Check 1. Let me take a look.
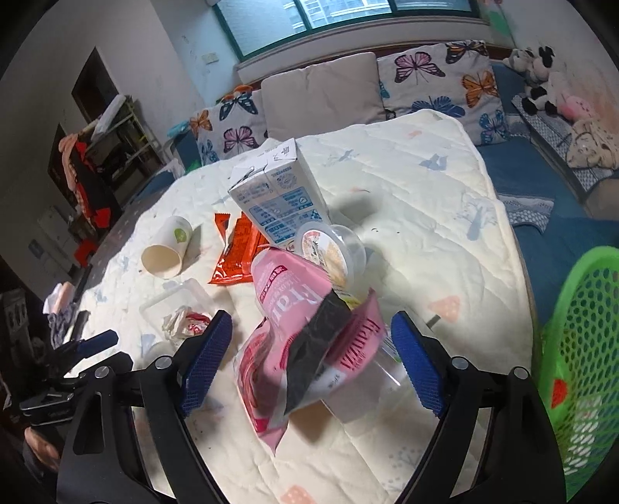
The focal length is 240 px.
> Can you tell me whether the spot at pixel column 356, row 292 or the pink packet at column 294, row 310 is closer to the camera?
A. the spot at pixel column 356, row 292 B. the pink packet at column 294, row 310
B.
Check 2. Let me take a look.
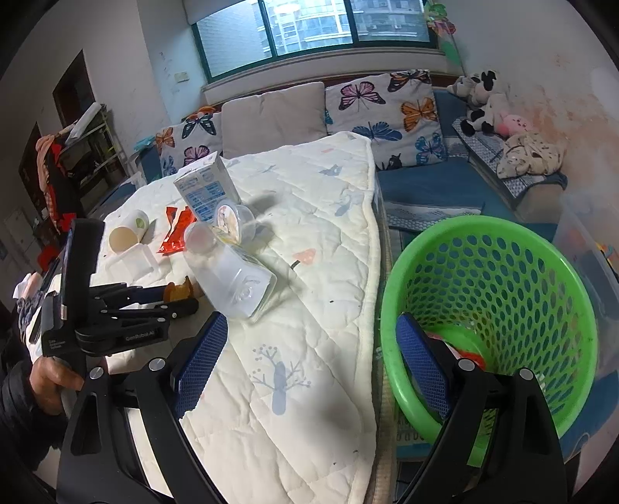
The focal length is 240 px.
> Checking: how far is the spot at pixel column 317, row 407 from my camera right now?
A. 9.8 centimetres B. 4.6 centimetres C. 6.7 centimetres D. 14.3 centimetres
D.
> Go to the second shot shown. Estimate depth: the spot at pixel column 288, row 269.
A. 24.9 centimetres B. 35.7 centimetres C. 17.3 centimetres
A.
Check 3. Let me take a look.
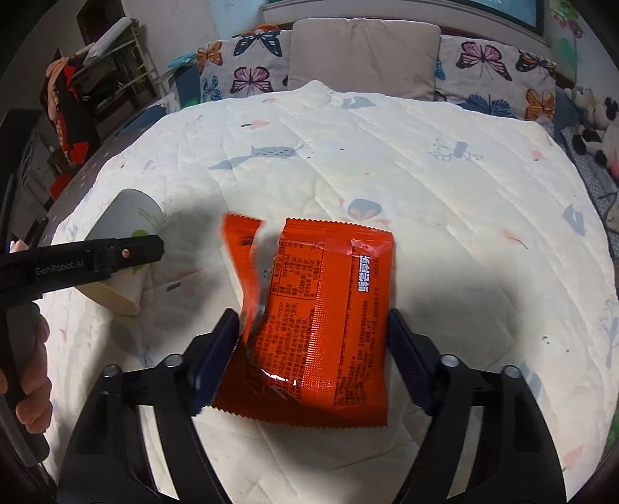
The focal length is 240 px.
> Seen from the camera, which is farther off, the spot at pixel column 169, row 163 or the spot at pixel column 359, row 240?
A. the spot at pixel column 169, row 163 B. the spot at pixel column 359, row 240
A.
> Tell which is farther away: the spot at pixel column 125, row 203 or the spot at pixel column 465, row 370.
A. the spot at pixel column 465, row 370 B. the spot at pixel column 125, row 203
B.
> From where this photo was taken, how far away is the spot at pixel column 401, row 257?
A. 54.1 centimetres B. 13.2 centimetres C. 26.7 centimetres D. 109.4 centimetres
B.
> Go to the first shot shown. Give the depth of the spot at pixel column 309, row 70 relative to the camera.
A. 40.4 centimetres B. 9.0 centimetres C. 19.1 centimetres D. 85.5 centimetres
D.
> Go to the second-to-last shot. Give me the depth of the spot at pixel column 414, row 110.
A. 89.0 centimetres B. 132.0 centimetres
A.
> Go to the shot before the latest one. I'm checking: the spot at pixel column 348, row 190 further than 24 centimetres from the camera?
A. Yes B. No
A.
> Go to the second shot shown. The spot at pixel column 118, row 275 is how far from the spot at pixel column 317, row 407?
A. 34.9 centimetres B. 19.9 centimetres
A.
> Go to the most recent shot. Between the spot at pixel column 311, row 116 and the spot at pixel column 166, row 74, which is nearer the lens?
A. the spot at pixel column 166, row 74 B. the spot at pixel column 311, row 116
B.
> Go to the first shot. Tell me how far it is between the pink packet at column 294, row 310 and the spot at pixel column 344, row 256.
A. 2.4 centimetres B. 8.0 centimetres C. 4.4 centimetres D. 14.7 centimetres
B.
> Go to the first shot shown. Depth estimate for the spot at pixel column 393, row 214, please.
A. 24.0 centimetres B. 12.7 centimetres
A.
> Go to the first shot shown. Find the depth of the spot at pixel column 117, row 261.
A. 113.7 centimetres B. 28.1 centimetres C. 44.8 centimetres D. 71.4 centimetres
C.
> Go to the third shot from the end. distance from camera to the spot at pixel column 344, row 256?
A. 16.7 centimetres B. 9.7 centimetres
A.
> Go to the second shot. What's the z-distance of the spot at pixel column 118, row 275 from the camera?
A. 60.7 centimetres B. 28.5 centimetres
B.
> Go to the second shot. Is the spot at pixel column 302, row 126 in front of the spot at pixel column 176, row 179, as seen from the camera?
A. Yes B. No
B.
